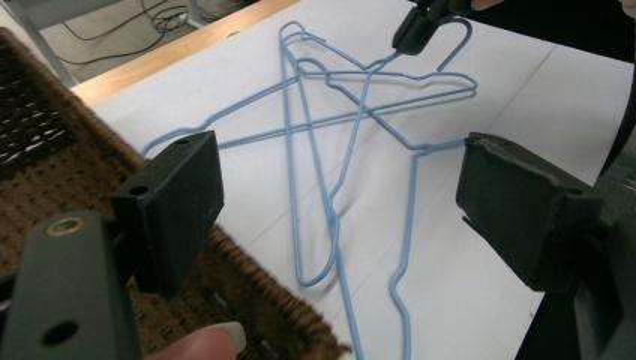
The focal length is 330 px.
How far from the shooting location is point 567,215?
0.223 ft

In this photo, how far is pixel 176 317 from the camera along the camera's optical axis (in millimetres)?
236

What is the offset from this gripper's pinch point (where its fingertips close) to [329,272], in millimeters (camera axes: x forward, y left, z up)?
(150, -4, -78)

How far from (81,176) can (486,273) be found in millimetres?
382

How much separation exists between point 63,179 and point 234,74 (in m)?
0.232

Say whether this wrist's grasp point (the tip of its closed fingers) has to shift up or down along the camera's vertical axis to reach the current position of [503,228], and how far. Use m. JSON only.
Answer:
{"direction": "down", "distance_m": 0.017}

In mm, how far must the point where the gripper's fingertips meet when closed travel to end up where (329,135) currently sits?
253

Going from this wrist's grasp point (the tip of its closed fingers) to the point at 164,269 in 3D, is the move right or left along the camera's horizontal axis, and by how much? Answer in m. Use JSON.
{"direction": "left", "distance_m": 0.041}

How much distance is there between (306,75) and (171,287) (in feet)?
1.278

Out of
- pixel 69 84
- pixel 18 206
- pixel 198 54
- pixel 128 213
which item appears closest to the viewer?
pixel 128 213

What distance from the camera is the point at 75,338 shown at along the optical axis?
46 millimetres

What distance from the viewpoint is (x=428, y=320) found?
23.3 centimetres

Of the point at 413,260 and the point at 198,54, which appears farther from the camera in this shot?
the point at 198,54

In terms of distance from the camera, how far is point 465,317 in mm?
234

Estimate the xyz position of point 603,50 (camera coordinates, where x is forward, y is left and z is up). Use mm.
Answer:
(481, -425, 194)

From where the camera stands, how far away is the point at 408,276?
10.01 inches

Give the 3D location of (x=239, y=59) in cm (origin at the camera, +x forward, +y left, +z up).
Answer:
(46.1, 11.2, 17.2)

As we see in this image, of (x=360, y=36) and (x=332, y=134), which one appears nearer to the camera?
(x=332, y=134)

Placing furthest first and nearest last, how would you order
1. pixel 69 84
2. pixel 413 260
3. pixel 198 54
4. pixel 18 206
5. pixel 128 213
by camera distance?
pixel 69 84, pixel 198 54, pixel 18 206, pixel 413 260, pixel 128 213

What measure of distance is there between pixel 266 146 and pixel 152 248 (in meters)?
0.282

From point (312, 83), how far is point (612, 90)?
0.369 metres

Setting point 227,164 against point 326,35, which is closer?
point 227,164

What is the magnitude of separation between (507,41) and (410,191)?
336 mm

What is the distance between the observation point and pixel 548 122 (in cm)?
36.2

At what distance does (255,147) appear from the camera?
13.73 inches

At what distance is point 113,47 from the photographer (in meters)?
1.784

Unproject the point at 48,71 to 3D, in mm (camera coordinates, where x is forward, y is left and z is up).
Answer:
(245, 204, 83)
